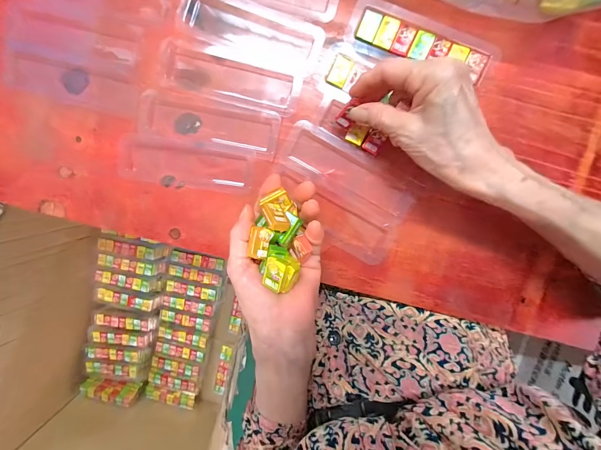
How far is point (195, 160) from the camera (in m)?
0.29
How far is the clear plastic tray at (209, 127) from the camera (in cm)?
28.6
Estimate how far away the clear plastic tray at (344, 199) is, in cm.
29.0
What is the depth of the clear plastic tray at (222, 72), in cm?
27.8
